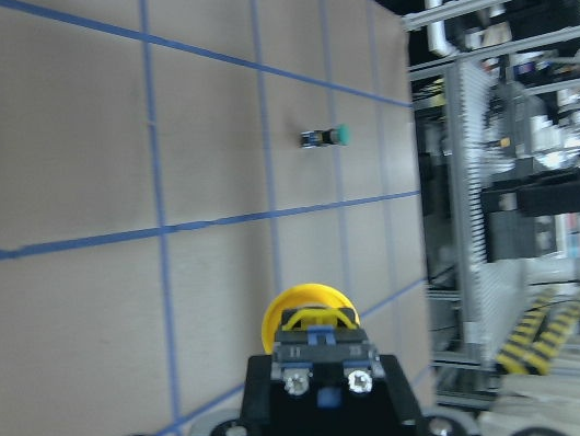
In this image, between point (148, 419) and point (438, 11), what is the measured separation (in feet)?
3.707

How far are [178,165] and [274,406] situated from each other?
1.776 ft

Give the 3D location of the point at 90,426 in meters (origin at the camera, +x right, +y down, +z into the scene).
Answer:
(-0.206, 0.215, 0.533)

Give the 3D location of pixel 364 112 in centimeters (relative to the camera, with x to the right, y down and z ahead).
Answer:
(16.9, -23.8, 114.7)

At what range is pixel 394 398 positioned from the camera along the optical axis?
0.143 metres

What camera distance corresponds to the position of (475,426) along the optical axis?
0.421ft

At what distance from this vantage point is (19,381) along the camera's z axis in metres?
0.470

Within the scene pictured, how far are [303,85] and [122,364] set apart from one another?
573 millimetres

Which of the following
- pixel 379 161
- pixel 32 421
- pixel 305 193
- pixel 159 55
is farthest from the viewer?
pixel 379 161

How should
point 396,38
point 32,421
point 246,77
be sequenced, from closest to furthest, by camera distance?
point 32,421 < point 246,77 < point 396,38

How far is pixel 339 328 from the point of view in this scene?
6.93 inches

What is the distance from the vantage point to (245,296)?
765mm

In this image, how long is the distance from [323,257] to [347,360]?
2.693 feet

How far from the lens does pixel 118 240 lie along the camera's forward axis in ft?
1.870

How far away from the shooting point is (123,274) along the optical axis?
0.575 meters

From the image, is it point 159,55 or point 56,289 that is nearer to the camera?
point 56,289

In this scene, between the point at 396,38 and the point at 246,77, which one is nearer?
the point at 246,77

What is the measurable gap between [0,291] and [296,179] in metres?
0.531

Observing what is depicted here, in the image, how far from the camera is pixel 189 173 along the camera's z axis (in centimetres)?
66.9

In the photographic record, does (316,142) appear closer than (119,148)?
No

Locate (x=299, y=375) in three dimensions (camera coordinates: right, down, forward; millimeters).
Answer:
(3, 44, 145)

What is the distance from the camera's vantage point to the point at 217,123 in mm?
720

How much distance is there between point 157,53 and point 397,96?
0.824 m
